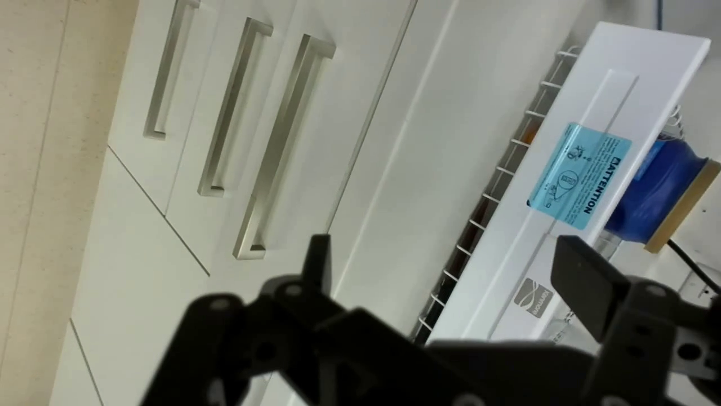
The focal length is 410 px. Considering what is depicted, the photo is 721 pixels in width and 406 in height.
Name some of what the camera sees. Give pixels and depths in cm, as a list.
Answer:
- long silver bar handle (276,152): 41.2 cm
- top drawer (343,107): 39.0 cm

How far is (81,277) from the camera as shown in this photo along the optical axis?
0.98 m

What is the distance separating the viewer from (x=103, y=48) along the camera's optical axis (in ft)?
3.11

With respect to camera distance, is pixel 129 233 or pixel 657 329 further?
pixel 129 233

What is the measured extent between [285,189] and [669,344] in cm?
38.4

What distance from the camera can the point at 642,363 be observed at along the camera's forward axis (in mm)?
81

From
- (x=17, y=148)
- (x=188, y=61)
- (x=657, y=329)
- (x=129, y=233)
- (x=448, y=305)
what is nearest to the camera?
(x=657, y=329)

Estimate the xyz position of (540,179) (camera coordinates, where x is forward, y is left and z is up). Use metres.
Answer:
(0.433, -0.186, 0.027)

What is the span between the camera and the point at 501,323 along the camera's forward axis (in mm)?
439

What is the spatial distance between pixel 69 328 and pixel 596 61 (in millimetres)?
1220

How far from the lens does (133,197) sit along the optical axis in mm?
797

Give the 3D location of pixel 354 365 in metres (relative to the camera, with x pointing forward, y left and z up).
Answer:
(0.084, 0.002, -0.033)

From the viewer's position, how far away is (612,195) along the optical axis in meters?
0.39

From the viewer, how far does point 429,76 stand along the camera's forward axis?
1.100 ft

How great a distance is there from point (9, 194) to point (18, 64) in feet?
0.98

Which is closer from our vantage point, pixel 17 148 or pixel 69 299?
pixel 17 148

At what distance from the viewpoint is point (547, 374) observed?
0.09 metres

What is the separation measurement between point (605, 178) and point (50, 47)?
107.7 cm
